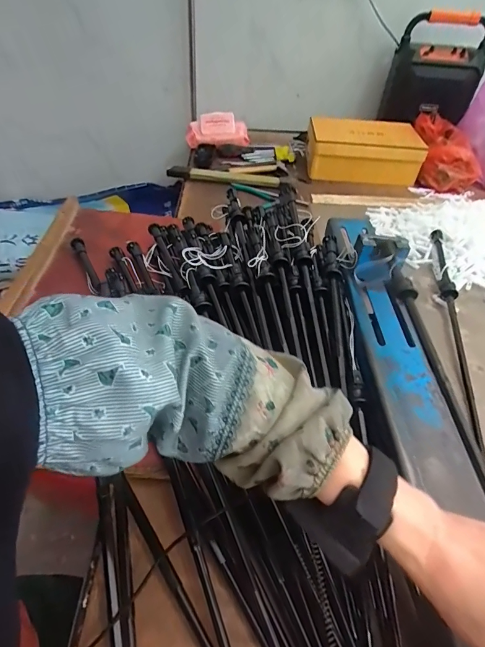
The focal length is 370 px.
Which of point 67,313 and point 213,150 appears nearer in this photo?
point 67,313

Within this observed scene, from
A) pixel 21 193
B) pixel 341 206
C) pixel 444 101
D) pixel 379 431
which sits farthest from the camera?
pixel 21 193

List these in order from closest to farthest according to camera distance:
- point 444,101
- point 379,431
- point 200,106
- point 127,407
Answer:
point 127,407, point 379,431, point 444,101, point 200,106

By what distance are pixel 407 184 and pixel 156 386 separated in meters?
0.989

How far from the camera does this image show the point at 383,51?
112.1 centimetres

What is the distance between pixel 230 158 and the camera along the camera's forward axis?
3.496 feet

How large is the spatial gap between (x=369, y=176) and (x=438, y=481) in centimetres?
84.0

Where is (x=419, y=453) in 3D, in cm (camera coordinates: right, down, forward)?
(18.1, 13.3, 38.0)

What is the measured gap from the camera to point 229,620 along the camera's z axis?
341 millimetres

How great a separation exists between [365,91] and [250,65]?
393 millimetres

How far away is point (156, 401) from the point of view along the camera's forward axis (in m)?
0.196

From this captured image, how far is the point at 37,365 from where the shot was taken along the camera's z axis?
0.590ft

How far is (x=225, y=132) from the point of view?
106.8 cm

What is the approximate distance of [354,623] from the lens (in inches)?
12.71

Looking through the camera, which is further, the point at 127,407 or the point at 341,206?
the point at 341,206

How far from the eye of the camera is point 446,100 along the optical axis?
1.030 meters

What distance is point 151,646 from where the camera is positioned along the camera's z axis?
32.8cm

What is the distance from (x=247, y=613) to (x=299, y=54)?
4.302 ft

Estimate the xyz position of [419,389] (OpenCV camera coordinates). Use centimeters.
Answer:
(20.9, 7.8, 44.1)

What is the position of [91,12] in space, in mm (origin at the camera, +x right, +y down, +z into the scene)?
(-208, -429, 515)

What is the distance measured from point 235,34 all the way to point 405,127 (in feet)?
1.674

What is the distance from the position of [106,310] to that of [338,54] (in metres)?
1.273

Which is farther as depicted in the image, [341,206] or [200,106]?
[200,106]
